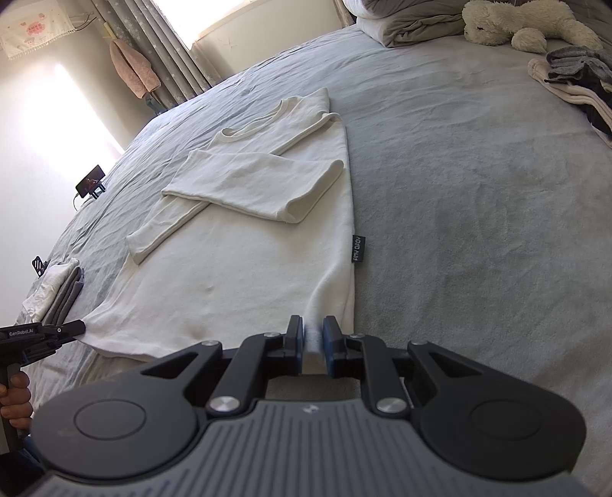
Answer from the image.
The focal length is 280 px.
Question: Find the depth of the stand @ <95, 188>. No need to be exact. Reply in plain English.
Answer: Maybe 989 millimeters.

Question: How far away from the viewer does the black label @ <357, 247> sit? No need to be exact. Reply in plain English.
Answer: About 200 millimeters.

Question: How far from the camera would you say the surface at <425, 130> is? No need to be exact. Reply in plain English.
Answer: It's about 269 millimeters away.

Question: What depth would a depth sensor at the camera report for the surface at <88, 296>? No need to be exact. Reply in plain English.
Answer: Roughly 383 millimeters.

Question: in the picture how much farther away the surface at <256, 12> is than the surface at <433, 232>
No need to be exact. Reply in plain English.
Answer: Roughly 1539 millimeters.

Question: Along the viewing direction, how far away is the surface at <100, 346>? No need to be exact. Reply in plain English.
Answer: I'd say 240 millimeters.

